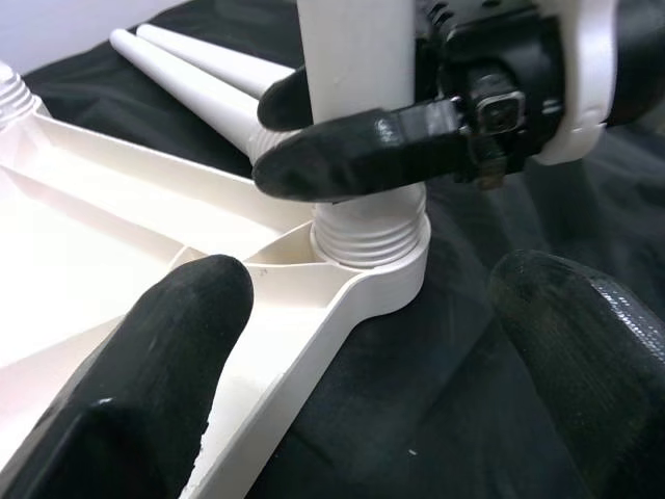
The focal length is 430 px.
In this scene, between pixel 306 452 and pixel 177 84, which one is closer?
pixel 306 452

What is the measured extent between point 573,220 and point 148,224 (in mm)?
227

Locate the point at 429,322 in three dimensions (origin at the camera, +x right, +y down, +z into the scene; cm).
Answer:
(4.0, 3.2, 18.7)

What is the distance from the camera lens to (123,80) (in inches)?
14.56

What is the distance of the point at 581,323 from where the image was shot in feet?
0.232

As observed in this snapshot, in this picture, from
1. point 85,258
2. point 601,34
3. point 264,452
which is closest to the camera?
point 601,34

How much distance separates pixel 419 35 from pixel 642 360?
120 millimetres

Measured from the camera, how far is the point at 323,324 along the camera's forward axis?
162 millimetres

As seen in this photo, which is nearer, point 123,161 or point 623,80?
point 623,80

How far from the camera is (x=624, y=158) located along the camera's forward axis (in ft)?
0.796

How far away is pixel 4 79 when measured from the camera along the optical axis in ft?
0.833

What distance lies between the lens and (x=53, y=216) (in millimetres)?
250

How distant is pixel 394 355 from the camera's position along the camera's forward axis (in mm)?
180

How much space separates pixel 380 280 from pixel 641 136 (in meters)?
0.195

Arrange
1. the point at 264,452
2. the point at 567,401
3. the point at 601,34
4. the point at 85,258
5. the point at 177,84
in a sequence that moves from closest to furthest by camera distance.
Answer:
the point at 567,401
the point at 601,34
the point at 264,452
the point at 85,258
the point at 177,84

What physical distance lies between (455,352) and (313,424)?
64mm

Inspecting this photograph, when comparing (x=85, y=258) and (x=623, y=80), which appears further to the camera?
(x=85, y=258)

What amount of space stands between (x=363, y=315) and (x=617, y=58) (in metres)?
0.127

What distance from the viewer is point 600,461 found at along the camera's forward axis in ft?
0.213

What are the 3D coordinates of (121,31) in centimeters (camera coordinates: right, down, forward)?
(-21.5, -21.4, 41.4)

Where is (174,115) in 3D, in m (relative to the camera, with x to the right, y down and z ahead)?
(-0.127, -0.102, 0.325)

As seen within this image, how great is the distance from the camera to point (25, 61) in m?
0.430

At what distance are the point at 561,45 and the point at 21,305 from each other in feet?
0.819
